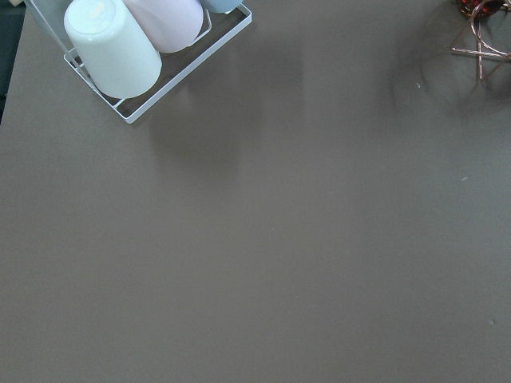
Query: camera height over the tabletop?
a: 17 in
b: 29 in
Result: a
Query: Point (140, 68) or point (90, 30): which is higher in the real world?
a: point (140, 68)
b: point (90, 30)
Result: b
